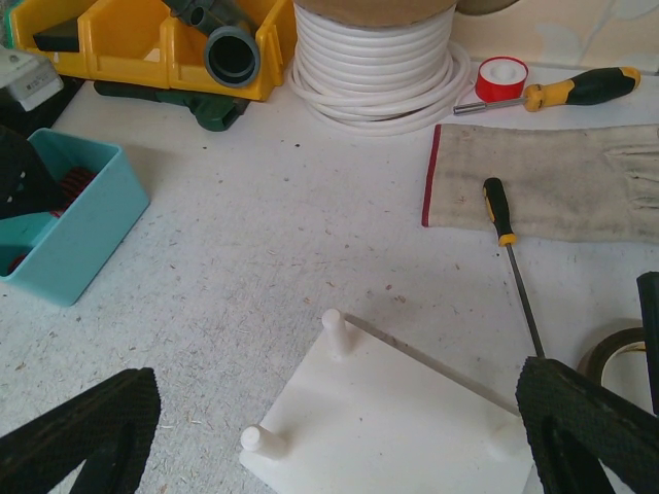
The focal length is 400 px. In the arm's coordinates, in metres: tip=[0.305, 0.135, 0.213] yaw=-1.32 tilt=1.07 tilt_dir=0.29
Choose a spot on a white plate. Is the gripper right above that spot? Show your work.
White plate: pixel (413, 432)
Spot straight below the gripper: (358, 466)
Offset right in the image ≈ 0.036 m
Offset up in the image ≈ 0.021 m
Image right, in the arm's axes = (cos(yaw), sin(yaw)) = (cos(-1.32), sin(-1.32)) = (0.248, -0.969)
Image up, in the arm's axes = (-sin(yaw), cos(yaw)) = (0.969, 0.248)
Move = offset right × image right + offset up × image up = 0.036 × (0.248, -0.969) + 0.021 × (0.969, 0.248) = (0.029, -0.030) m
New position = tip + move = (0.305, 0.135) + (0.029, -0.030) = (0.334, 0.105) m
Distance to move = √(0.029² + (-0.030)²) = 0.042 m
Lined up (within 0.02 m)? 0.042 ≥ 0.02, so no
